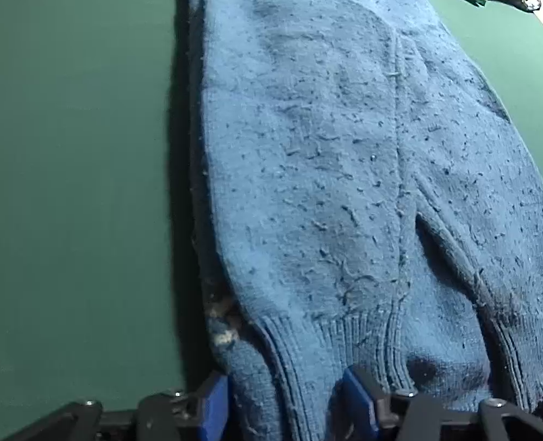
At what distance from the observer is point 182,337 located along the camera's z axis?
0.171 metres

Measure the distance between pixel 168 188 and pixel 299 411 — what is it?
13.1cm

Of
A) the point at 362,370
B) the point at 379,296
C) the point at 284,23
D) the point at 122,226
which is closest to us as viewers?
the point at 362,370

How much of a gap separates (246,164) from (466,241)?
0.124 meters

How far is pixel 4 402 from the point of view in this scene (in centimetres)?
13.9

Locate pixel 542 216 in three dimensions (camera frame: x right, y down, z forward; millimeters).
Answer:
(176, -8, 223)

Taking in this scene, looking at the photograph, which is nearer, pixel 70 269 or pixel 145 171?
pixel 70 269

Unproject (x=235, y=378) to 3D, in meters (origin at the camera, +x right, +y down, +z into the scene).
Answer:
(-0.015, 0.061, 0.149)

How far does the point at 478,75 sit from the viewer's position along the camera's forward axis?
283 mm

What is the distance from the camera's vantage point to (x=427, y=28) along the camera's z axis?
308 millimetres

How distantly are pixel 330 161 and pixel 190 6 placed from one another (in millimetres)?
179

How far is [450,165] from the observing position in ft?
0.780

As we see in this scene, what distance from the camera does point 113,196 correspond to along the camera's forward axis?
0.202m

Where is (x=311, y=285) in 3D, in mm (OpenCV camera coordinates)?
(18, 28, 176)

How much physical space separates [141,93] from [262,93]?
0.080 m

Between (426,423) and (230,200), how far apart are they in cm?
13.1

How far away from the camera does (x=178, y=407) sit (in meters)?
0.093

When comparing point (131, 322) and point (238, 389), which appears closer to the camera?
point (238, 389)

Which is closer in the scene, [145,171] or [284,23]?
[145,171]

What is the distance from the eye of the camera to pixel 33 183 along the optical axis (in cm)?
19.9

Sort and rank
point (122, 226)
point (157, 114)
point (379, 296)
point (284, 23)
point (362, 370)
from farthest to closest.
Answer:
point (284, 23), point (157, 114), point (122, 226), point (379, 296), point (362, 370)

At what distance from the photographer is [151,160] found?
0.714 feet

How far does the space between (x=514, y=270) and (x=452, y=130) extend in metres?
0.108
